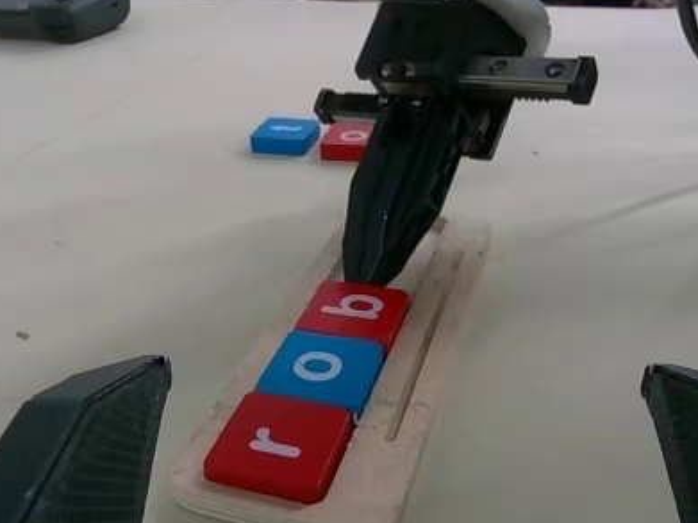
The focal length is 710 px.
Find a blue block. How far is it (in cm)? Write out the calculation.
Pixel: (320, 368)
Edges: (274, 356), (376, 381)
Span in the image = sqrt((376 - 274)^2 + (381 - 356)^2) = 105 px
Physical span ≈ 3.3 cm
Depth = focal length * physical span / span in the image = 710 * 3.3 / 105 = 22.3 cm
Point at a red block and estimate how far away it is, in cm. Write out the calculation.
Pixel: (281, 445)
Edges: (222, 432), (340, 459)
Span in the image = sqrt((340 - 222)^2 + (459 - 432)^2) = 121 px
Physical span ≈ 3.3 cm
Depth = focal length * physical span / span in the image = 710 * 3.3 / 121 = 19.4 cm
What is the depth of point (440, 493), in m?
0.196
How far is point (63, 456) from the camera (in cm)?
6.8
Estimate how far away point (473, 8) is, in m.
0.234
